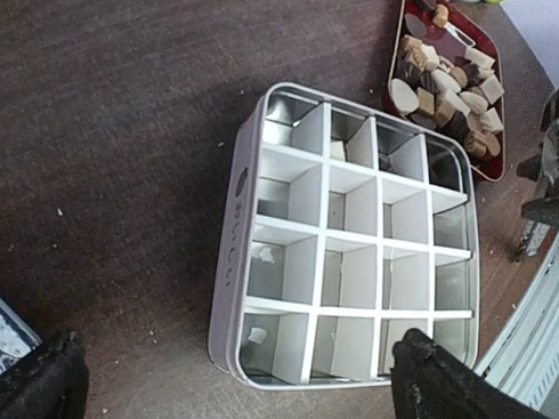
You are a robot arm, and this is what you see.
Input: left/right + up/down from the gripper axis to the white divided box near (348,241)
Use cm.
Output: Right 6.6 centimetres; down 5.2 centimetres
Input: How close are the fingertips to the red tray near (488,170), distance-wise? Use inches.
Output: 14.5 inches
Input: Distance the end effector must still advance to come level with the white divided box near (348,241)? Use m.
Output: 0.120 metres
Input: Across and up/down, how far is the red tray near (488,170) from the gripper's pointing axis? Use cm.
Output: Right 26.3 centimetres; down 6.9 centimetres
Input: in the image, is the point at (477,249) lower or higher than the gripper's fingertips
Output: Higher
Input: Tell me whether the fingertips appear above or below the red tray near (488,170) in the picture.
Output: Below
